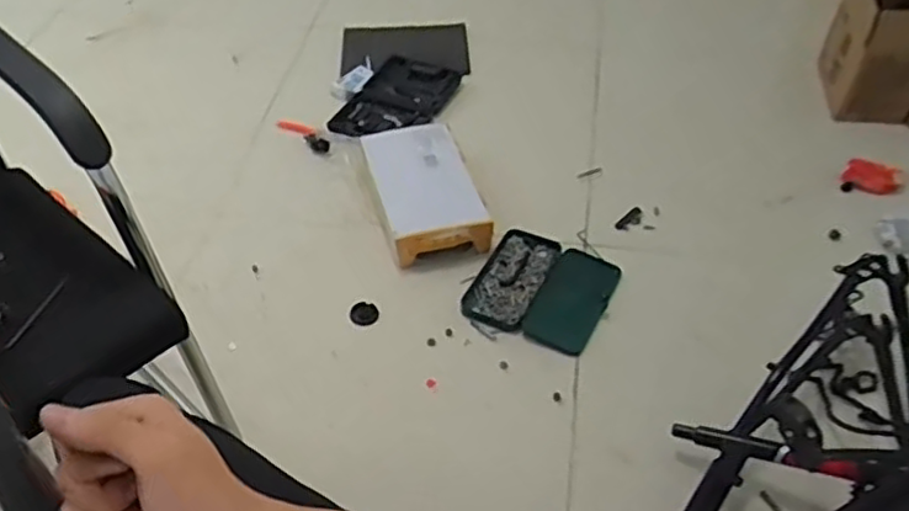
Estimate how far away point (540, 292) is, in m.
1.482
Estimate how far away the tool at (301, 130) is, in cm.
183.7
